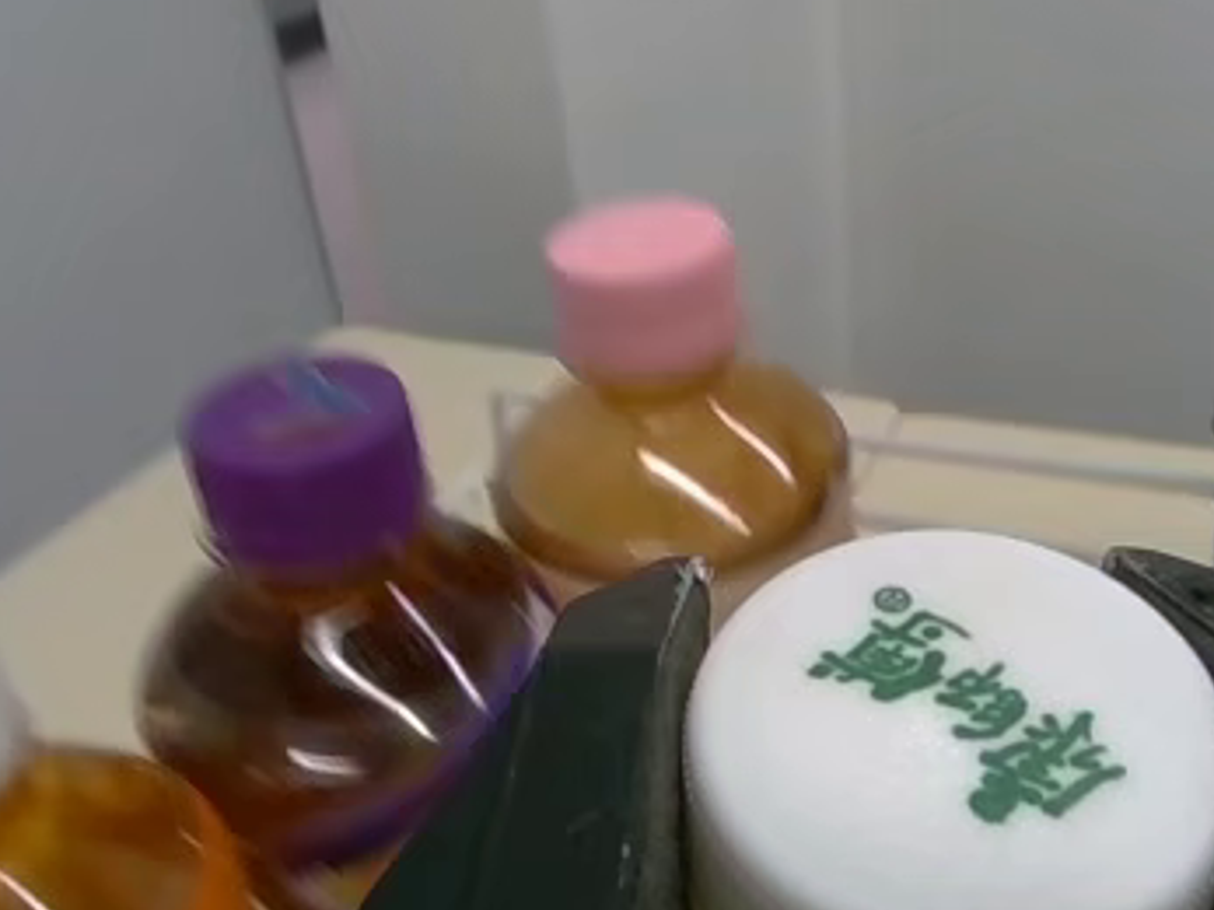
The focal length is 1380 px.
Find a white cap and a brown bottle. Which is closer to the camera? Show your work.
White cap: pixel (967, 782), depth ≈ 7.4 cm
Brown bottle: pixel (337, 670), depth ≈ 19.2 cm
Comparison: 7.4 < 19.2
Closer: white cap
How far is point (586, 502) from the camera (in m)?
0.210
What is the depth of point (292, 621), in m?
0.195
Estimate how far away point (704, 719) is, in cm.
7.9
